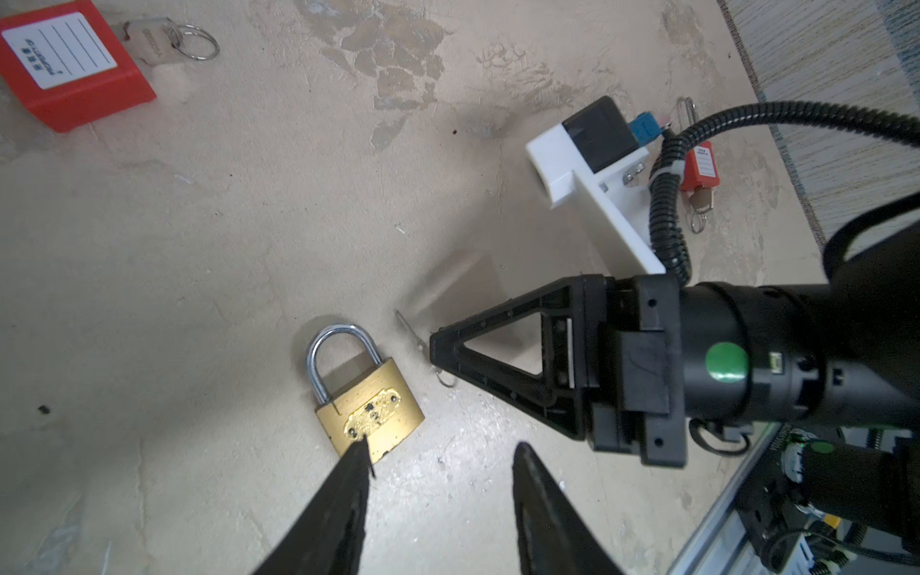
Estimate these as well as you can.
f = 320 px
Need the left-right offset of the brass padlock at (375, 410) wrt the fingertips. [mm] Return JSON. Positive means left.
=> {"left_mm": 34}
